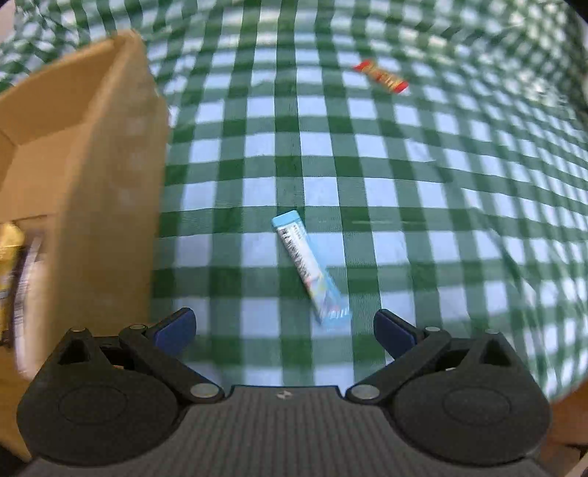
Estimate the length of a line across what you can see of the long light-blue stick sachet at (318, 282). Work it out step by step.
Real size ≈ 10.6 cm
Edges: (285, 213), (338, 323)
Size in pixels = √((338 - 285)² + (323 - 213)²) = 122 px
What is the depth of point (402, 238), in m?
0.239
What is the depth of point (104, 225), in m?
0.152
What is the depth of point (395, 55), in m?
0.325
